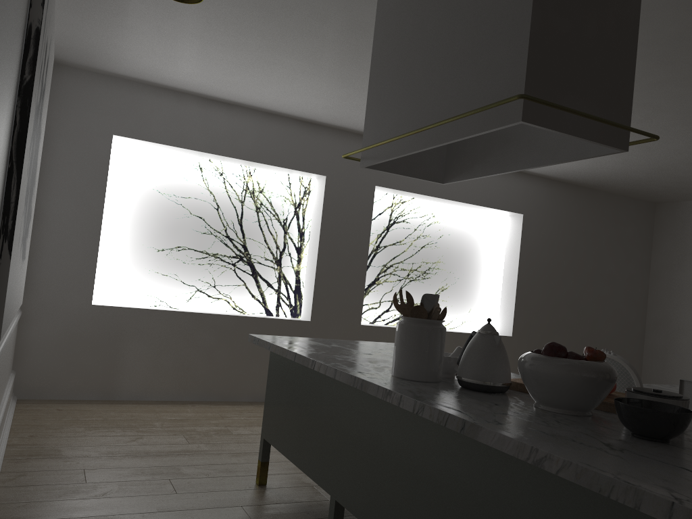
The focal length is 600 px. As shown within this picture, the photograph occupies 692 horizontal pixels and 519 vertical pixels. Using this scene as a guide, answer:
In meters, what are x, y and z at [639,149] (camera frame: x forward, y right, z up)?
(4.88, 2.39, 0.89)

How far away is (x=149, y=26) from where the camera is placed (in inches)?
135

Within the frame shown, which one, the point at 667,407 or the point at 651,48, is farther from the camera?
the point at 651,48

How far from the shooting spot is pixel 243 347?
4874 millimetres

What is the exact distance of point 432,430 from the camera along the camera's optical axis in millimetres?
1720

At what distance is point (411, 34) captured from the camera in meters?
2.11

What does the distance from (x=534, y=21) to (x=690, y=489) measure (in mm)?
1148

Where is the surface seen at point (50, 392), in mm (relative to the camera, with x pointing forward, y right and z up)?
(4250, -2097, -942)

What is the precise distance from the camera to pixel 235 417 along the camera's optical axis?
4.29 metres

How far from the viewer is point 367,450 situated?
80.0 inches

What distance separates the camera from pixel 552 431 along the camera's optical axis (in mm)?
1419

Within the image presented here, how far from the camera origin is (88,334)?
4359 mm

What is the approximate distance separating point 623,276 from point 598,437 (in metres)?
6.03

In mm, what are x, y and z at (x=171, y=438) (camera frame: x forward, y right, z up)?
(3576, -1038, -1071)

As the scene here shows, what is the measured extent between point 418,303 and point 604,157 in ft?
7.24

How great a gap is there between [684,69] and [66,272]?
163 inches

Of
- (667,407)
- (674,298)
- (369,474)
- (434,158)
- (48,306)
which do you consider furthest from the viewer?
(674,298)

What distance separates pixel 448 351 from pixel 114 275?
10.2 feet

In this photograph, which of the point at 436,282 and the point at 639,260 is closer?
the point at 436,282

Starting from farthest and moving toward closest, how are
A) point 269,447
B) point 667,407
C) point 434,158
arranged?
point 269,447, point 434,158, point 667,407

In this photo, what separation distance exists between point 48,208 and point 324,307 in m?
2.27

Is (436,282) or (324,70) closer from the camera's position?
(324,70)

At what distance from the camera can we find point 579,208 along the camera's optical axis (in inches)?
257
